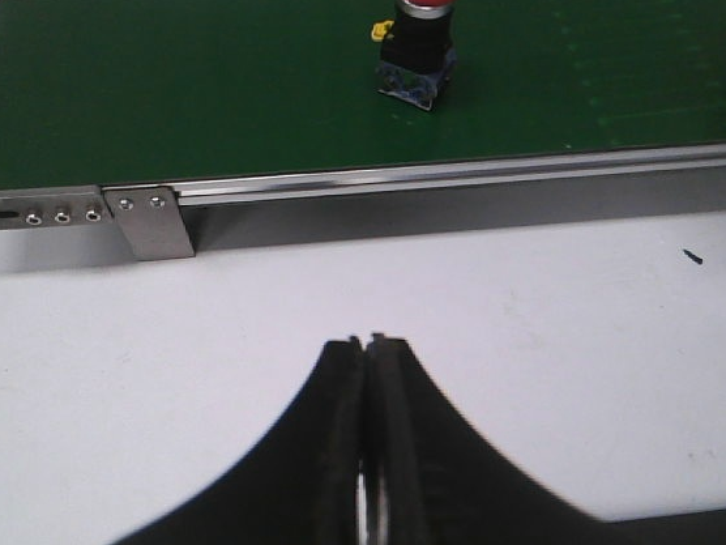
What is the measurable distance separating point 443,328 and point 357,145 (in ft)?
0.37

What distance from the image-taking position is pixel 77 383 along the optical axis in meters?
0.34

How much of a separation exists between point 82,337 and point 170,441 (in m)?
0.08

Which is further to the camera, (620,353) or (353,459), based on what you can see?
(620,353)

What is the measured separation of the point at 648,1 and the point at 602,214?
0.457ft

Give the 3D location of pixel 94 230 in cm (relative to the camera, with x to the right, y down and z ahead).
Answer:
(-16.1, -2.5, 38.7)

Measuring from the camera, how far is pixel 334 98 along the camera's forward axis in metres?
0.35

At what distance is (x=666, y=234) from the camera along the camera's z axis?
1.313 ft

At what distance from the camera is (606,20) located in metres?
0.39

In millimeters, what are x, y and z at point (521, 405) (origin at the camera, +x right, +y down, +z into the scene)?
(84, 70, 344)

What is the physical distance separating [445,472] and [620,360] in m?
0.31

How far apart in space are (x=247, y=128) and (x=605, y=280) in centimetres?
22.5

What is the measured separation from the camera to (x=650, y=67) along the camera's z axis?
1.224ft

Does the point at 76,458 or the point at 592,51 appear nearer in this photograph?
the point at 76,458

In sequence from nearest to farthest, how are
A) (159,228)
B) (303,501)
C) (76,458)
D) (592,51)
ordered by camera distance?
1. (303,501)
2. (76,458)
3. (159,228)
4. (592,51)

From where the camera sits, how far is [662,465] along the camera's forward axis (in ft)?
1.09

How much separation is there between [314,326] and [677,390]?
19.9 centimetres

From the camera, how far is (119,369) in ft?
1.14

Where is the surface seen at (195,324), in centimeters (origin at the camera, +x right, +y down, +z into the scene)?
(-9.4, 2.9, 36.0)

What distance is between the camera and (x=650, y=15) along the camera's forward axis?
39.7 cm

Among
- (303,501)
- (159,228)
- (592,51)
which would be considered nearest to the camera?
(303,501)

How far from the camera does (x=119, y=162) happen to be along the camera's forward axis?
0.33 metres

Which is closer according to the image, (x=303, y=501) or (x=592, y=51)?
(x=303, y=501)
